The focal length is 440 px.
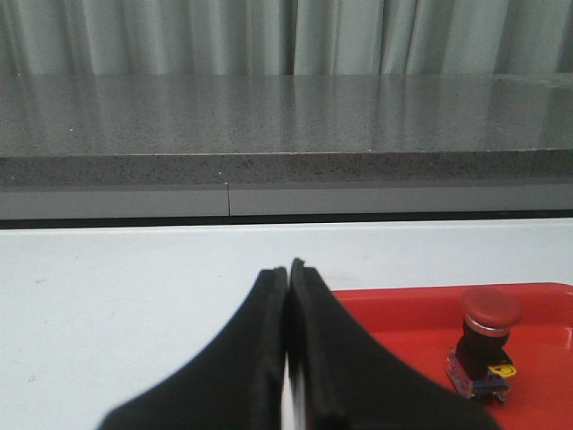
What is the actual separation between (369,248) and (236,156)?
0.19 m

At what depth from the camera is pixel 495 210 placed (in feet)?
1.93

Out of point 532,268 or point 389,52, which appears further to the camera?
point 389,52

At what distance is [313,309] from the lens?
0.307 feet

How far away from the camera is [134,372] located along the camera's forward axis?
0.35m

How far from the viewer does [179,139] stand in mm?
586

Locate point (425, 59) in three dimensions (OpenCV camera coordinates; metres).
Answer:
(0.345, -0.338, 1.101)

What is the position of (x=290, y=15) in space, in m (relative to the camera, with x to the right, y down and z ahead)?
(0.008, -0.421, 1.036)

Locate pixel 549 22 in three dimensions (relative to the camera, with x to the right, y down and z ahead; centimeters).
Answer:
(66.5, -43.7, 112.2)

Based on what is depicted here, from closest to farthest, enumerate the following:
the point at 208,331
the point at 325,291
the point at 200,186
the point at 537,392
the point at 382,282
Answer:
1. the point at 325,291
2. the point at 537,392
3. the point at 208,331
4. the point at 382,282
5. the point at 200,186

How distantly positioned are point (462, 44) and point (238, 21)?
22.01 inches

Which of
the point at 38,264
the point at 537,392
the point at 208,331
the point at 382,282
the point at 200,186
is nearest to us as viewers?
the point at 537,392

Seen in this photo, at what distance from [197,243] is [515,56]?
105.1 cm

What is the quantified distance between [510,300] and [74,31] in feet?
3.52

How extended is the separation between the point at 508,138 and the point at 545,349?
30.7 centimetres

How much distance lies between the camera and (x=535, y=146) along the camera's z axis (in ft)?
1.80

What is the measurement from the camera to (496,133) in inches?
23.80

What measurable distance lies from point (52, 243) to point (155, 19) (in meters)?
0.65

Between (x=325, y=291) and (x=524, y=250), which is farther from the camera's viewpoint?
(x=524, y=250)

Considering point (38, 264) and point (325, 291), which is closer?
point (325, 291)

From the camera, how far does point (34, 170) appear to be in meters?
0.53

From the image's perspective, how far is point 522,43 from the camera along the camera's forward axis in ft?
3.80

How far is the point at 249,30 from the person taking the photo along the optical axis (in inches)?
40.36
